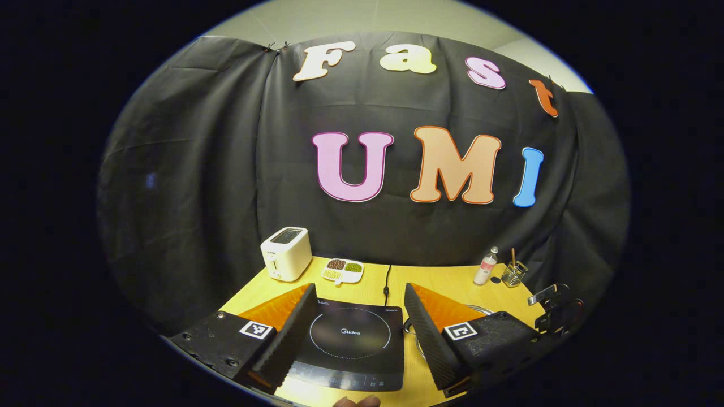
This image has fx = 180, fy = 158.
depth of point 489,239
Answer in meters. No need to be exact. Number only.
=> 0.64
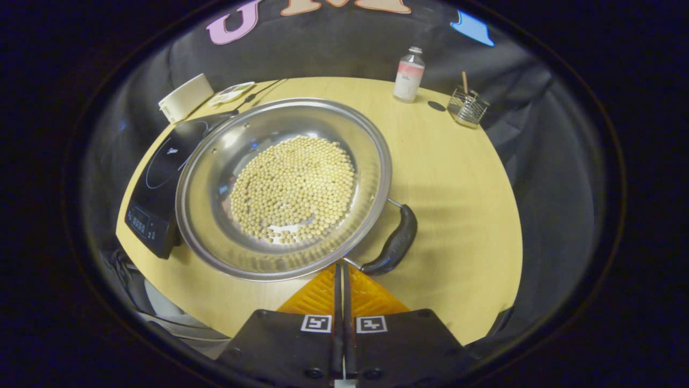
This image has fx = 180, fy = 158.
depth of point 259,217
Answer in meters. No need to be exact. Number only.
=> 0.21
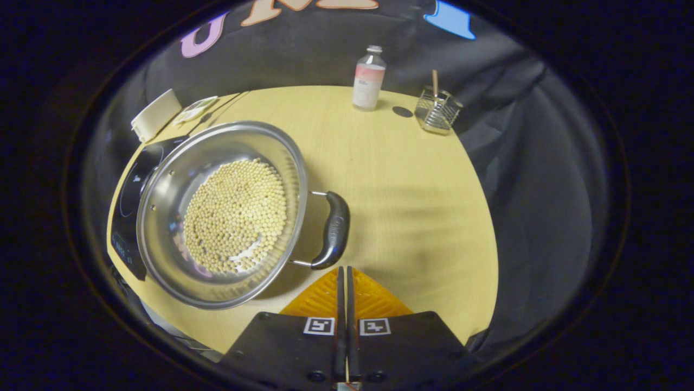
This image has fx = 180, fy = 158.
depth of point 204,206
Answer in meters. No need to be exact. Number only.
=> 0.21
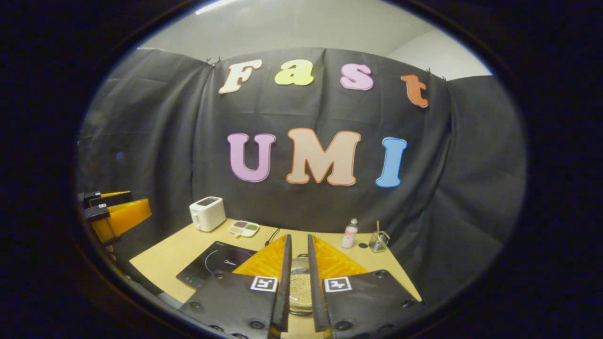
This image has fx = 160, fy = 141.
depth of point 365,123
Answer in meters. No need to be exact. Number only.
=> 0.71
